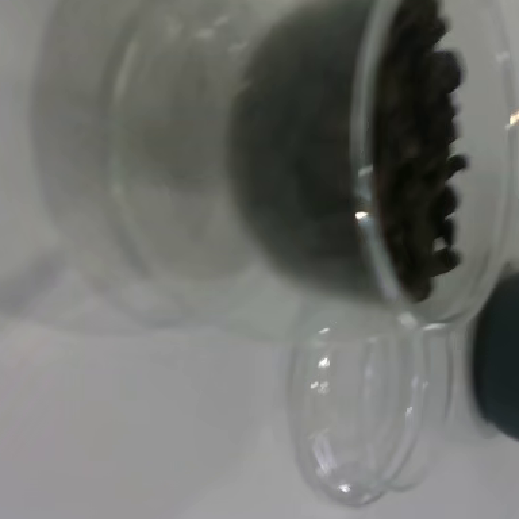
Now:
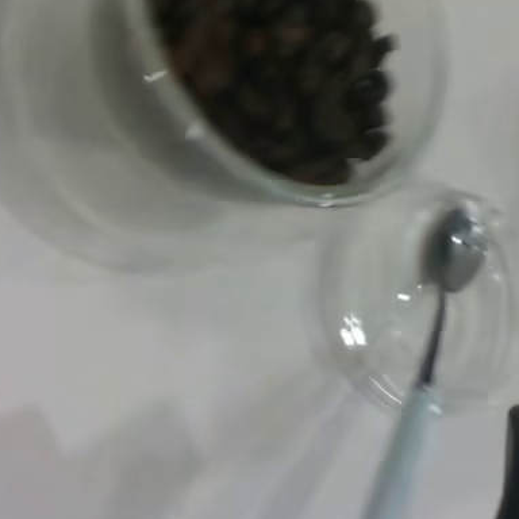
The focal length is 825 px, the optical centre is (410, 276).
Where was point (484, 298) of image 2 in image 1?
[403, 376]
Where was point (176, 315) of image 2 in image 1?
[176, 379]
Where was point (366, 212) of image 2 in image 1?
hidden
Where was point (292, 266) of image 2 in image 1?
[273, 335]
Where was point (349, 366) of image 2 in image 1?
[298, 438]
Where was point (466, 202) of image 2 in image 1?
hidden
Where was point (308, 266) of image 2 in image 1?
[285, 336]
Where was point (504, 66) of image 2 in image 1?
hidden
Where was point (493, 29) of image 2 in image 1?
hidden
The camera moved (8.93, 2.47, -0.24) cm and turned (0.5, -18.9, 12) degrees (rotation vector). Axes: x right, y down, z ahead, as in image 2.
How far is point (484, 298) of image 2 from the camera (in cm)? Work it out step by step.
Same point in image 1: (403, 376)
Lens distortion: small
Corrected for the turn = (403, 376) rotated by (-0.5, 18.9, -12) degrees = (706, 359)
Shift in x = 706 − 484 = 222 px
Pixels from centre = 706 − 410 = 296 px
Depth = (focal length × move right − pixels from centre × move ahead) ÷ shift = (825 × 8.93 − 296 × (-0.24)) ÷ 222 = (7367.25 − (-71.04)) ÷ 222 = 7438.29 ÷ 222 = 33.5 cm
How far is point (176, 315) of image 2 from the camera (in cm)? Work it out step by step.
Same point in image 1: (176, 379)
Lens distortion: small
Corrected for the turn = (176, 379) rotated by (-0.5, 18.9, -12) degrees = (478, 400)
Shift in x = 478 − 176 = 302 px
Pixels from centre = 478 − 410 = 68 px
Depth = (focal length × move right − pixels from centre × move ahead) ÷ shift = (825 × 8.93 − 68 × (-0.24)) ÷ 302 = (7367.25 − (-16.32)) ÷ 302 = 7383.57 ÷ 302 = 24.4 cm
